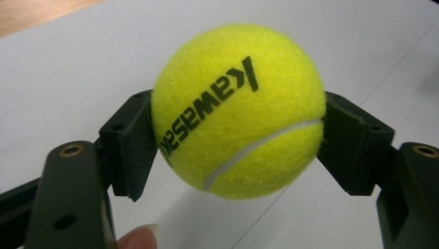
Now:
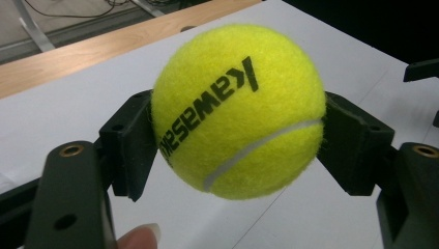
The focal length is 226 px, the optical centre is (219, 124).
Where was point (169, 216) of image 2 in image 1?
[168, 196]
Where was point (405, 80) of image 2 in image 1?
out of view
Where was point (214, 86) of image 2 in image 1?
moved
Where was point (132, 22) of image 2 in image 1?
out of view
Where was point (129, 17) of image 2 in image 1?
out of view
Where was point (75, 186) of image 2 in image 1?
on the gripper
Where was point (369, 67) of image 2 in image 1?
[410, 20]
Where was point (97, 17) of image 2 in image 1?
out of view
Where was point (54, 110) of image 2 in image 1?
[28, 67]
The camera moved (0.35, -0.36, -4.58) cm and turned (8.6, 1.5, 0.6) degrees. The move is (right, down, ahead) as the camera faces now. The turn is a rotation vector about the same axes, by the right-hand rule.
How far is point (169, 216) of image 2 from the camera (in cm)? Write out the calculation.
Same point in image 1: (168, 196)
Lens distortion: small
With the camera's turn undone = (168, 196) rotated by (-8.6, -1.5, -0.6) degrees = (159, 237)
Disparity in y = 237 - 216 = 21 px
Pixels from centre = 237 - 124 = 113 px
Depth = (focal length × move down - pixels from centre × move ahead) / disparity = (226 × (-0.36) - 113 × (-4.58)) / 21 = (-81.36 - (-517.54)) / 21 = 436.18 / 21 = 20.8 cm
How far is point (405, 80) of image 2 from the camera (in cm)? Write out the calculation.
Same point in image 1: out of view, so can't triangulate
Depth by eye ≈ 30.0 cm
